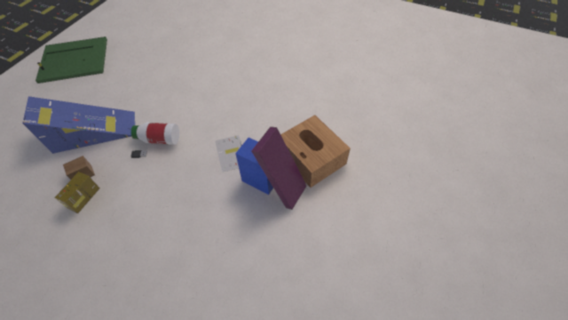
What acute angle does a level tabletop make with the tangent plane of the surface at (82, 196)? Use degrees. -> 90°
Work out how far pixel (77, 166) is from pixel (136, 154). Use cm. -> 10.9 cm
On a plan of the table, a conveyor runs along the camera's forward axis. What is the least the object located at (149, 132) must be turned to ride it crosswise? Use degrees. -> 5°
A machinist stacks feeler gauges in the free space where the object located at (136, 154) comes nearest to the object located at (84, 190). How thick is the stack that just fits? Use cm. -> 8.5 cm
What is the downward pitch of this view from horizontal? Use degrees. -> 55°
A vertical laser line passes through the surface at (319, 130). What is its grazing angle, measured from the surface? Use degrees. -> 89°
